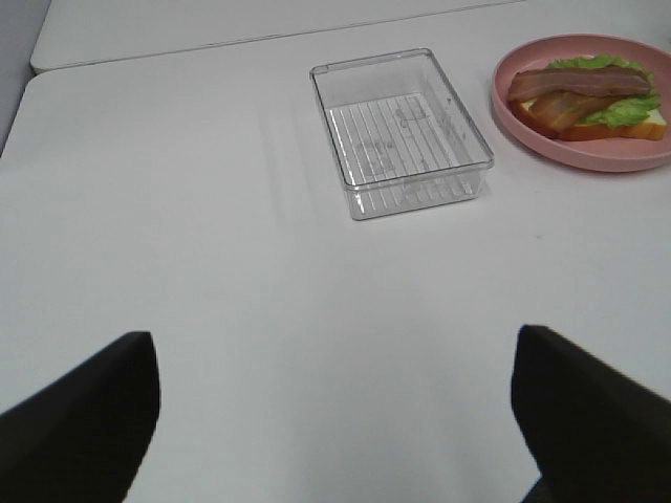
The estimated depth of the spot at pixel (245, 388) from the camera is 0.374 m.
The straight-line distance between the spot at pixel (424, 309) and the spot at pixel (245, 388) is 0.148 m.
Measured from the camera, the spot at pixel (106, 203) is 0.502 m away.
The camera sees the spot at pixel (602, 389) at a depth of 0.089 m.
The spot at pixel (424, 309) has a depth from the camera of 0.408 m.
